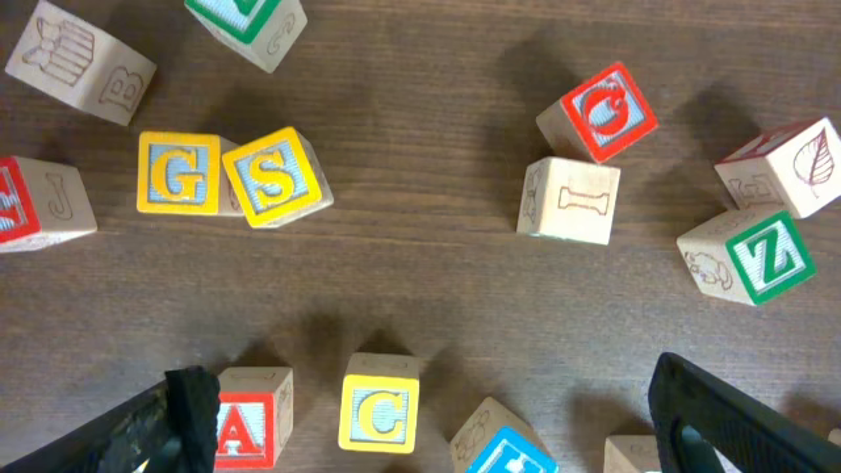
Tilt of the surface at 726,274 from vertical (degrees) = 1
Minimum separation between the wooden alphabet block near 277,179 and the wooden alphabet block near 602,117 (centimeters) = 9.4
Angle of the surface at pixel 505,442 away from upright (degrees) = 88
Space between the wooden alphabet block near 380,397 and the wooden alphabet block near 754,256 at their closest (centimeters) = 12.9
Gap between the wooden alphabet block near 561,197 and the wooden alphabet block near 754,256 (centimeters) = 4.5
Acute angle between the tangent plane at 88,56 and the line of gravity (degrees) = 86
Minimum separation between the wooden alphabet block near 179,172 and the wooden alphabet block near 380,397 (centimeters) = 7.5
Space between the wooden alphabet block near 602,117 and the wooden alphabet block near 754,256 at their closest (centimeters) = 5.2
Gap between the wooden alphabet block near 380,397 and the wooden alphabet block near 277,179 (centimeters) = 6.1
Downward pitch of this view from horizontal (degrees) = 87
